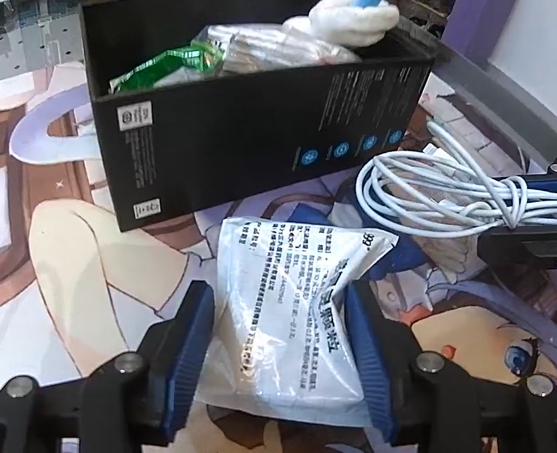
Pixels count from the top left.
What distance separates the white bag near (284, 313) from the camera? -> Somewhere near 119 mm.
The spot at pixel (319, 398) further away than the black box near (259, 128)? (yes/no) -> No
Give the depth of the spot at pixel (329, 205) relative to the camera. -> The depth is 204 mm.
Range to the spot at pixel (455, 46)? -> The camera is 1254 mm from the spot at pixel (455, 46).
